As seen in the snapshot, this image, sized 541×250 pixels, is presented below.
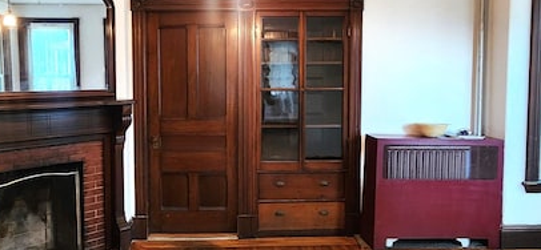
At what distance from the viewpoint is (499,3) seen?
3606 mm

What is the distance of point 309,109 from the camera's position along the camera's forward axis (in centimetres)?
391

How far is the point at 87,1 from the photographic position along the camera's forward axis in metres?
3.29

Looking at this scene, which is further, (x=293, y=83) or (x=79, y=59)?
(x=293, y=83)

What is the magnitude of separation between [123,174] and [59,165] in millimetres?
507

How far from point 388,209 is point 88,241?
2.39 m

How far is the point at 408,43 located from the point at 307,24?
0.90 metres

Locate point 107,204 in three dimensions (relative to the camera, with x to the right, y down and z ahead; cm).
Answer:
(-132, 64, 353)

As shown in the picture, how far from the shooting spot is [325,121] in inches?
154

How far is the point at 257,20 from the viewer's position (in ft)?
12.3

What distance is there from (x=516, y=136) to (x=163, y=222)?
3.06m

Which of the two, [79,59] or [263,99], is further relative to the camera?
[263,99]

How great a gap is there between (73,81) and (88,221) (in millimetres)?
1099

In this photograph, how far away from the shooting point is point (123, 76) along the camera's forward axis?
363 centimetres

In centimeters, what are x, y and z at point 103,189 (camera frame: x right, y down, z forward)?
(-134, 52, 351)

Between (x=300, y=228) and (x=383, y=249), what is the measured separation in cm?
72

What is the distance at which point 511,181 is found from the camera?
11.9ft

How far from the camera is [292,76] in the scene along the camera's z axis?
3.86 meters

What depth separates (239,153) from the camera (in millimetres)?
3857

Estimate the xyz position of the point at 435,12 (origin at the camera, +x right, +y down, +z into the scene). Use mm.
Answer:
(1436, -986, 3800)
